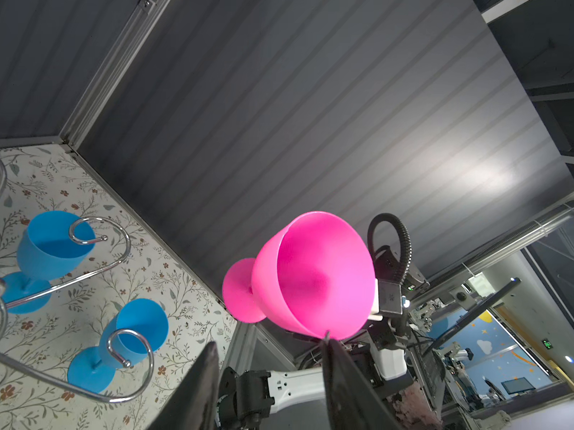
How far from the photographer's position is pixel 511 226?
2.225 feet

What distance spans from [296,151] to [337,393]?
61.5cm

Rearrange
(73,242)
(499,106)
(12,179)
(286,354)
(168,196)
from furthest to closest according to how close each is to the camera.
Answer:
(286,354)
(168,196)
(499,106)
(12,179)
(73,242)

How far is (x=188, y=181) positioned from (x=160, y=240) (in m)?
0.20

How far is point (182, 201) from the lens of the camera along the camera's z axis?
2.377ft

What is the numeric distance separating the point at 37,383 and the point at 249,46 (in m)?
0.73

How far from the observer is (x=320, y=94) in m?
0.60

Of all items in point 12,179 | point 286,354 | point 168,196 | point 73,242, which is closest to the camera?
point 73,242

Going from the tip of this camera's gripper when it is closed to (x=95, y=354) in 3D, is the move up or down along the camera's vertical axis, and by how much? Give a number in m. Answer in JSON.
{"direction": "down", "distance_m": 0.189}

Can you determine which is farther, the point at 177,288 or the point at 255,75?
the point at 177,288

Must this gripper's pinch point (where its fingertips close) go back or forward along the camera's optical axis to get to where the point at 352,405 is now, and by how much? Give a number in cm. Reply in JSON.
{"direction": "back", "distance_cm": 2.8}

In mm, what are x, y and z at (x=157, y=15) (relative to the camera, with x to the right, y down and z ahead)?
(-319, -456, 569)

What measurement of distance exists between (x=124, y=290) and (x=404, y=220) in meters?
0.73

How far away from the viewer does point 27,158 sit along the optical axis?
52.5cm

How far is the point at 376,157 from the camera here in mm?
643

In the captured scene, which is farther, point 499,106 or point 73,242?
point 499,106

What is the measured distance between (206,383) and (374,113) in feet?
2.14

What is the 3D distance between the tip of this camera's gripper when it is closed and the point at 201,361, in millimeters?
27

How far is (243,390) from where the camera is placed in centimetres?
50.1

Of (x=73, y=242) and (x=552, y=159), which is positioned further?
(x=552, y=159)

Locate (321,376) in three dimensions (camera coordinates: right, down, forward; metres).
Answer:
(0.074, 0.339, 0.546)

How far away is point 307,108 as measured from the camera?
0.62m

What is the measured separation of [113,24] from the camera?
53.6 cm

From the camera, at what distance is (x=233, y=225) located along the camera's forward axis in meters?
0.74

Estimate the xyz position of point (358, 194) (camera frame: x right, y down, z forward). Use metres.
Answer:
(0.192, -0.051, 0.678)

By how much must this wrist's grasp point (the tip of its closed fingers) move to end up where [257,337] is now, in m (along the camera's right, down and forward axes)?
(-0.094, 0.332, 0.705)

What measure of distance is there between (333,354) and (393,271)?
0.27 metres
